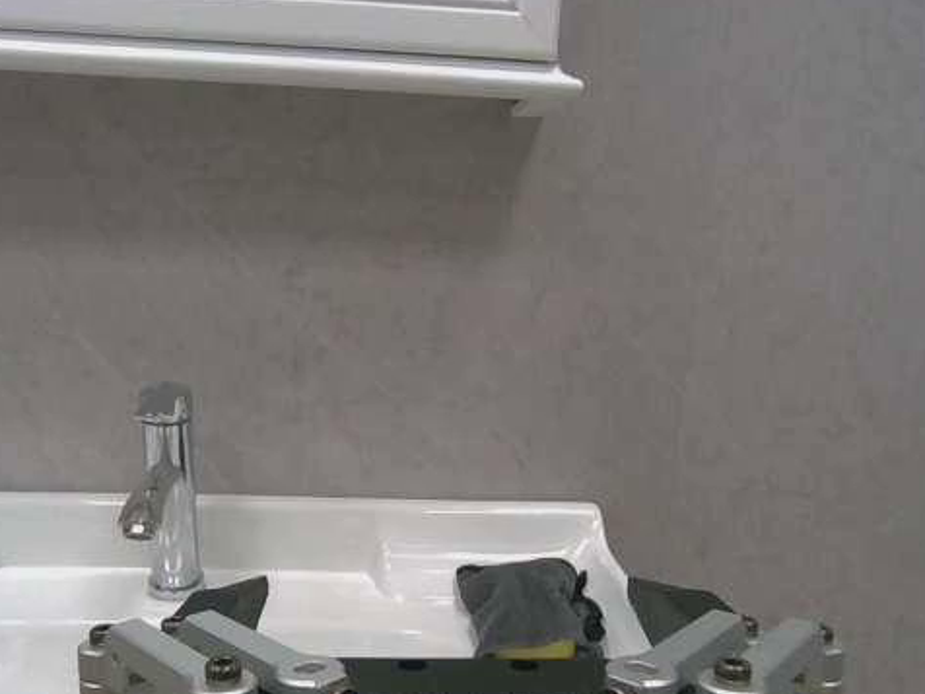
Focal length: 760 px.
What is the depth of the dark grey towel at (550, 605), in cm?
64.3
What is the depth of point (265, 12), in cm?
54.2
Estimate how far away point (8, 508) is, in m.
0.711
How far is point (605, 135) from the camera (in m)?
0.690
